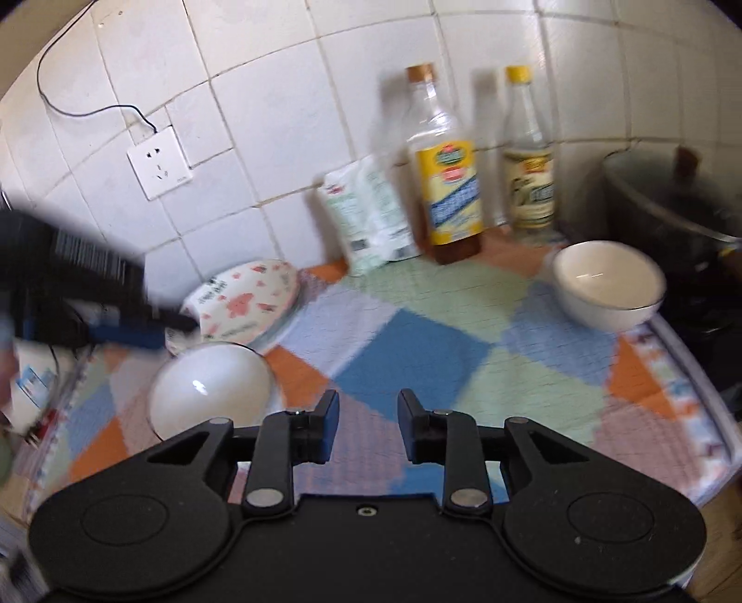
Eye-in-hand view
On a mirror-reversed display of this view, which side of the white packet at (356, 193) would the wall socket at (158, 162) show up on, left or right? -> Right
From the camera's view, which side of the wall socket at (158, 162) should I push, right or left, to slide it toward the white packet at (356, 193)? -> Left
